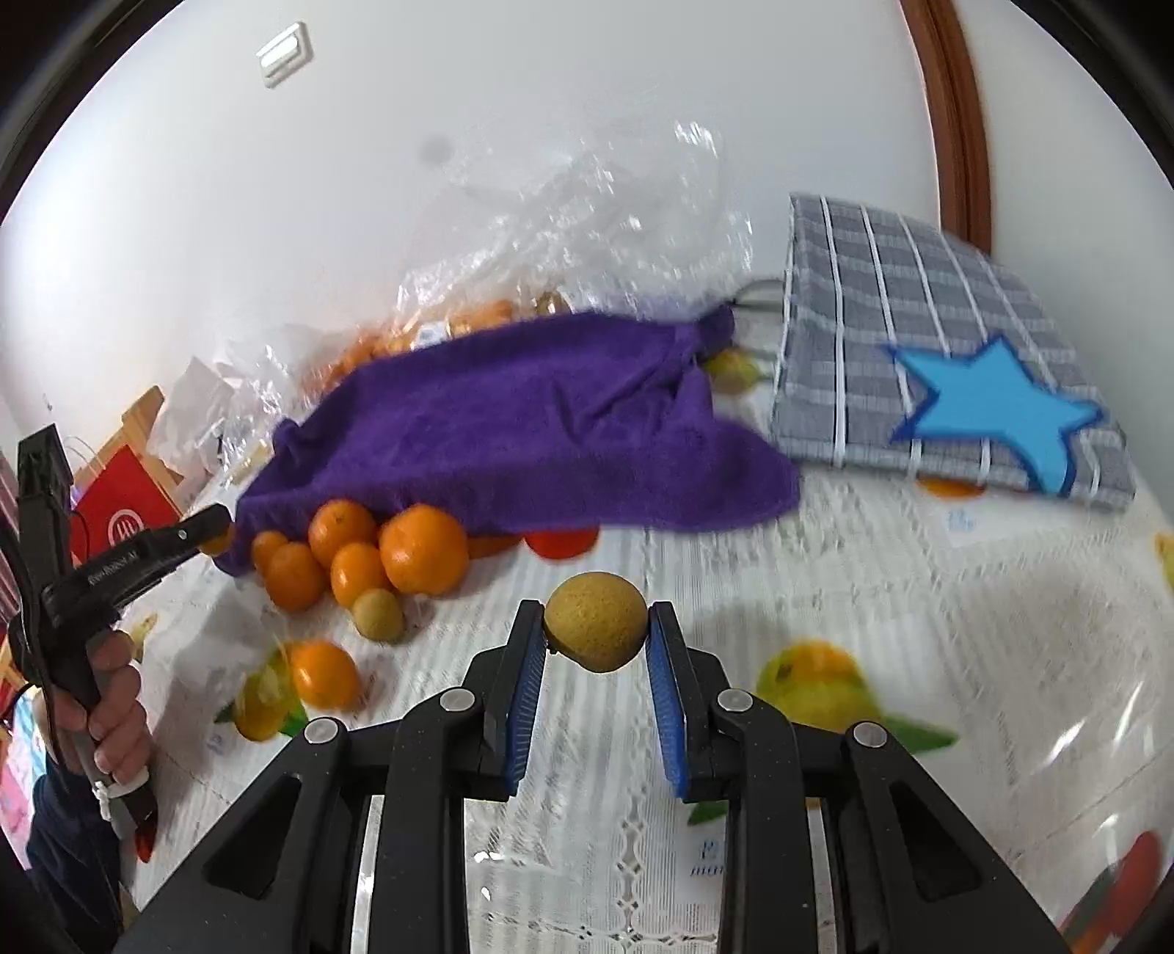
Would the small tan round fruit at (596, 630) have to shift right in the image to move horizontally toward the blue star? yes
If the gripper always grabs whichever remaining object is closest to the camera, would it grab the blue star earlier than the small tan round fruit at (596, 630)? no
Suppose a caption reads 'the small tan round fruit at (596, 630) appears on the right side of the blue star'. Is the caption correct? no
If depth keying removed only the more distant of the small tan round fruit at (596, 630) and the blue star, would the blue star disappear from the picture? yes
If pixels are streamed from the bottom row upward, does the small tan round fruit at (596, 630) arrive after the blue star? no
